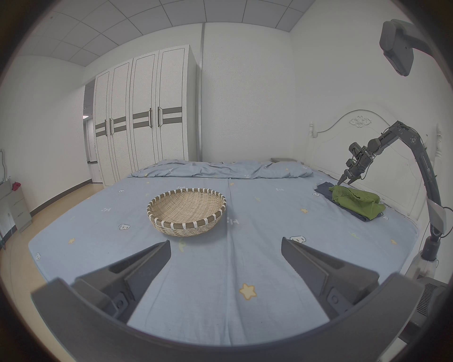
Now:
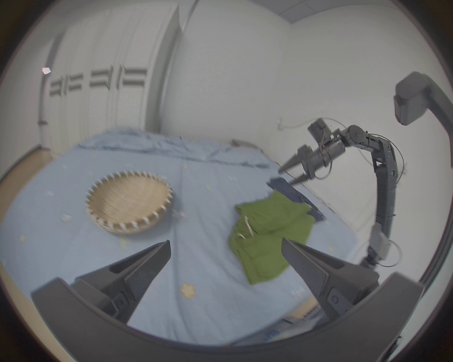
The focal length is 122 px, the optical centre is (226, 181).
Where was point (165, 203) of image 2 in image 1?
[222, 208]
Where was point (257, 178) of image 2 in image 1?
[304, 187]
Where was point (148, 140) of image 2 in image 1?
[194, 166]
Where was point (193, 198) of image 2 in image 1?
[245, 208]
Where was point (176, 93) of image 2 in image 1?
[210, 125]
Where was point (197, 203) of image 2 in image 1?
[250, 212]
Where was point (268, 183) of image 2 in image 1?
[315, 189]
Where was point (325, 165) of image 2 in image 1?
moved
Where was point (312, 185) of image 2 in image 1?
[361, 185]
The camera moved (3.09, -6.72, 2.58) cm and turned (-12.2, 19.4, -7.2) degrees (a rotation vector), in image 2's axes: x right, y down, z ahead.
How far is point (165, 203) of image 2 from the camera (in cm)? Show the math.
Match in image 1: (222, 208)
Lens distortion: too large to triangulate
Depth by eye ≈ 31.5 cm
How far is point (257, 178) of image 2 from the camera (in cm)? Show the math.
Match in image 1: (304, 187)
Lens distortion: too large to triangulate
Depth by eye ≈ 83.4 cm
